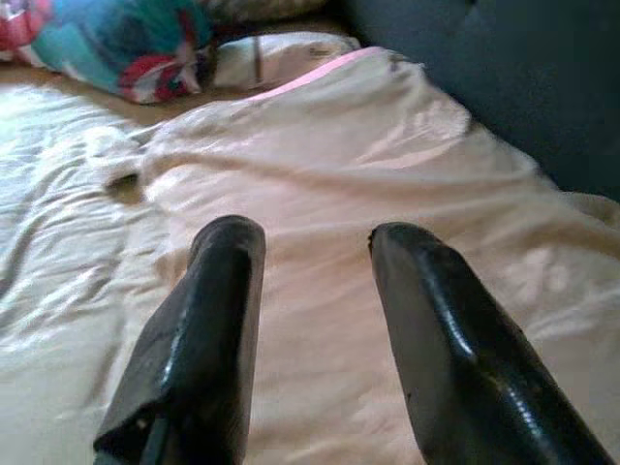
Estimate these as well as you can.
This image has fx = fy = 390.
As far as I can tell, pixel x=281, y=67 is 705mm from the camera.
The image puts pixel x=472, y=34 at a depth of 487mm.
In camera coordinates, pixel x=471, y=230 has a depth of 309mm.
